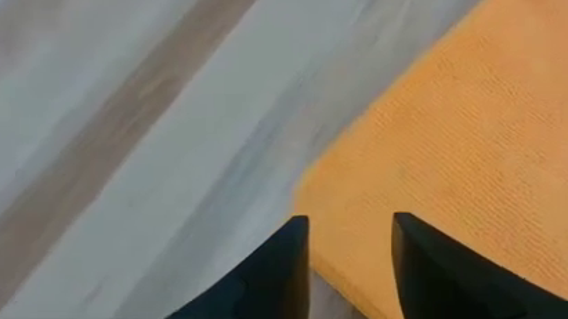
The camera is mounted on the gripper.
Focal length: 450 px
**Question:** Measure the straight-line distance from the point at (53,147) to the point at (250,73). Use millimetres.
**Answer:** Looks like 105 mm.

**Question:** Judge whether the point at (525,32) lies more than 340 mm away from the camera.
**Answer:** No.

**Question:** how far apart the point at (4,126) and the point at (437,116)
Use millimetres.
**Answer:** Around 215 mm.

